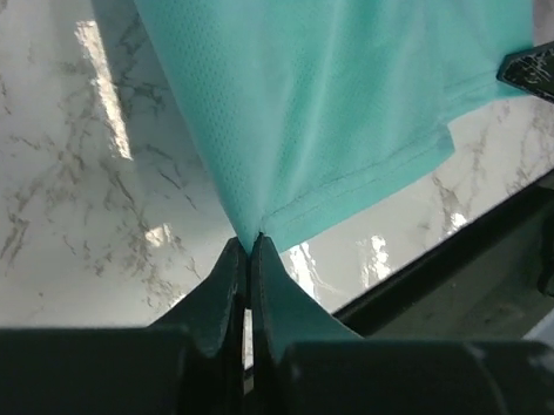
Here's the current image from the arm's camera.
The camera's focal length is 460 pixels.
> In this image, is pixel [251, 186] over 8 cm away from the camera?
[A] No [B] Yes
[B]
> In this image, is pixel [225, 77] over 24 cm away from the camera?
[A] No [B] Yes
[A]
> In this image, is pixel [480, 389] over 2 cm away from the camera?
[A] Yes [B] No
[A]
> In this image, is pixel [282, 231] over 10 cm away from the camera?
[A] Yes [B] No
[A]
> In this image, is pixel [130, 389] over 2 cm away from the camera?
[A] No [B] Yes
[B]
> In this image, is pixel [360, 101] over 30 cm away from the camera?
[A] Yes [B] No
[B]
